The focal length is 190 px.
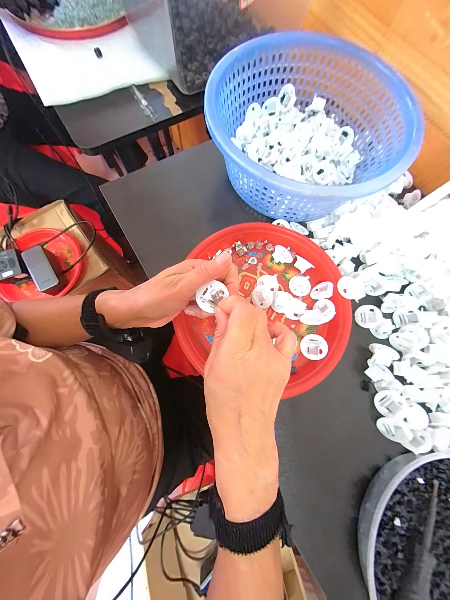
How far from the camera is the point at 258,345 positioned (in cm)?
15.3

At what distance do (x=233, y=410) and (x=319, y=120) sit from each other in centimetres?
46.0

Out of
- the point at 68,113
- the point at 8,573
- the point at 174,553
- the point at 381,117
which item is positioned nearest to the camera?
the point at 8,573

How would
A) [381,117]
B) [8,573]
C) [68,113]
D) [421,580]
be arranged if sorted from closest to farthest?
[8,573]
[421,580]
[381,117]
[68,113]

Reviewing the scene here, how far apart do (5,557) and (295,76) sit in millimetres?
630

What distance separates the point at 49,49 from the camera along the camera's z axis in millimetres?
416

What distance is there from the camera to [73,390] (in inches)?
8.84

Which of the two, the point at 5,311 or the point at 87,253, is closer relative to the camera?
the point at 5,311

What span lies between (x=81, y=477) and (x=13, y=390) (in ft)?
0.347

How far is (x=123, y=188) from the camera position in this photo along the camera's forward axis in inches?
12.90

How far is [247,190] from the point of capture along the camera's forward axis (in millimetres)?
284

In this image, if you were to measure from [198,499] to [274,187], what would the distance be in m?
0.739

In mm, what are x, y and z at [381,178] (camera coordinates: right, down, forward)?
(181, -141, 224)

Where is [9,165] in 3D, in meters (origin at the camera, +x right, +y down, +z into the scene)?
(-0.608, -0.378, 0.544)

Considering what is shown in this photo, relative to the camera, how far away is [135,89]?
381 millimetres

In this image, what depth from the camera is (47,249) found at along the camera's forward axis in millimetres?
563

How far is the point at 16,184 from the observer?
568 millimetres

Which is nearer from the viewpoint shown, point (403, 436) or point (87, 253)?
point (403, 436)

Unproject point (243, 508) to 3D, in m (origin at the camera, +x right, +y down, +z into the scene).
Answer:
(0.014, 0.156, 0.144)

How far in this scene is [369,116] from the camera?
0.305 metres

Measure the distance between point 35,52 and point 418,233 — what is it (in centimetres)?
85.6

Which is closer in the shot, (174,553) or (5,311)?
(5,311)

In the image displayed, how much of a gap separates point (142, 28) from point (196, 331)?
59.9cm
